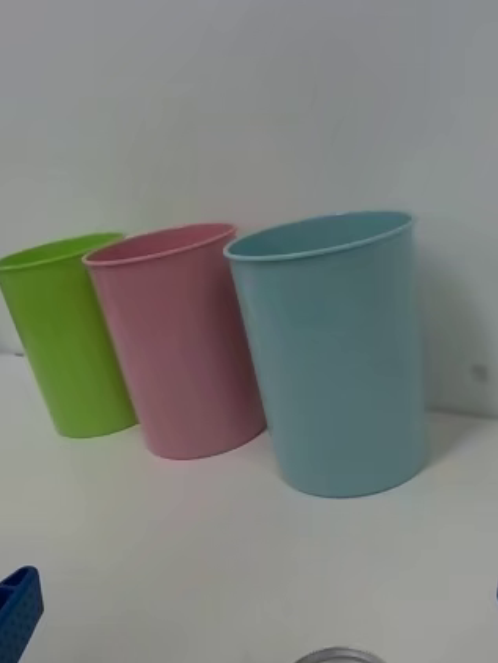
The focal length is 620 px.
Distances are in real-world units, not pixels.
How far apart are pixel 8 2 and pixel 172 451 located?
60.9 cm

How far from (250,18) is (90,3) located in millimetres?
228

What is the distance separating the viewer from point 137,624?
431mm

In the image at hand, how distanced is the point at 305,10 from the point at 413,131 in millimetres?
152

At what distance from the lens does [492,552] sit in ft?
1.411

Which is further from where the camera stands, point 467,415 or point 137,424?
point 137,424

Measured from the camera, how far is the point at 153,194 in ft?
2.616

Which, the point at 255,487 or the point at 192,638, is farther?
the point at 255,487

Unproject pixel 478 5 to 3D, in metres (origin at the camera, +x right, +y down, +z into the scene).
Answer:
(0.183, -0.258, 0.514)

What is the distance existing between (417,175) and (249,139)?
7.57 inches

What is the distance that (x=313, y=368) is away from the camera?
0.499m

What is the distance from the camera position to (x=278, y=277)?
1.569ft

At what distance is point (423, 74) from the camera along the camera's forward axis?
555 mm

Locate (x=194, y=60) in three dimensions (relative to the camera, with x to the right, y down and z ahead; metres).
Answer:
(-0.058, -0.285, 0.691)

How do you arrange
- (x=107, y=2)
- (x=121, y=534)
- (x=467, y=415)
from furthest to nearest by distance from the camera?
(x=107, y=2) > (x=467, y=415) > (x=121, y=534)

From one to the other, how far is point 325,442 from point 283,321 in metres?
0.112

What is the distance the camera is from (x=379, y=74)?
1.897 ft

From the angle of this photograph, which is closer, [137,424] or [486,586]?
[486,586]

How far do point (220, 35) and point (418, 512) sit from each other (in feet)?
1.665

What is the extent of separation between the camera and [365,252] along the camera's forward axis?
46.6cm

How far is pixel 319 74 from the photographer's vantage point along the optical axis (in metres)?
0.611

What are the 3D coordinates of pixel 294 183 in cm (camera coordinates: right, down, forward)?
(4.8, -15.3, 66.6)

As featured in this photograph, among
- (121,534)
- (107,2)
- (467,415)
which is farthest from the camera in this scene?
(107,2)
